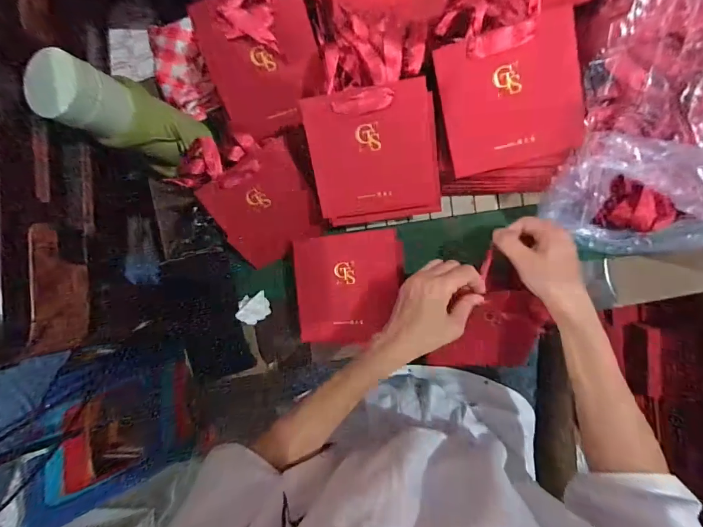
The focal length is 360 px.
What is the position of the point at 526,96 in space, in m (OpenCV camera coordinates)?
(0.188, -0.180, 0.389)

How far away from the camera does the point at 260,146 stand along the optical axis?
491mm

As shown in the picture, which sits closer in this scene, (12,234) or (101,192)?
(12,234)

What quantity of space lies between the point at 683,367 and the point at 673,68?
23.31 inches

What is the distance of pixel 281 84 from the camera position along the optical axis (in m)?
0.475

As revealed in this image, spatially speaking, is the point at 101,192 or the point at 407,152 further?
the point at 101,192

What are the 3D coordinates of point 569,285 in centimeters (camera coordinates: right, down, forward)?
(23.0, 2.3, 37.7)

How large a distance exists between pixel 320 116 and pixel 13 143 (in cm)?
30.8

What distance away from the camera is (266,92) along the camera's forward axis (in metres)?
0.478

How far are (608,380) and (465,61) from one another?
36.2 centimetres

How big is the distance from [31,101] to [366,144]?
34.4 centimetres

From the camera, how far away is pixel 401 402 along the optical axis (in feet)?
1.738

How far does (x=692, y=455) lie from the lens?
2.156 feet

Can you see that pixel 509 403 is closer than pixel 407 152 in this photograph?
No

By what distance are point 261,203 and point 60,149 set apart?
0.225 meters

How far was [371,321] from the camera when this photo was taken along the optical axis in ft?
1.577

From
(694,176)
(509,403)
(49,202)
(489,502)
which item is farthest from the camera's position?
(509,403)

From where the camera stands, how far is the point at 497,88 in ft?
1.285

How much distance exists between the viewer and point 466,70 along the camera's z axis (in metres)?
0.392

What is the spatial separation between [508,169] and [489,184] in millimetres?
27

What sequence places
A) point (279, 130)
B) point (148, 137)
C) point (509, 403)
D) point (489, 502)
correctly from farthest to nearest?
point (509, 403)
point (279, 130)
point (148, 137)
point (489, 502)

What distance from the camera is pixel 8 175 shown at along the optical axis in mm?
364

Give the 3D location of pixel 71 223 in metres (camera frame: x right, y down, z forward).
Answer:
(-0.320, -0.046, 0.424)
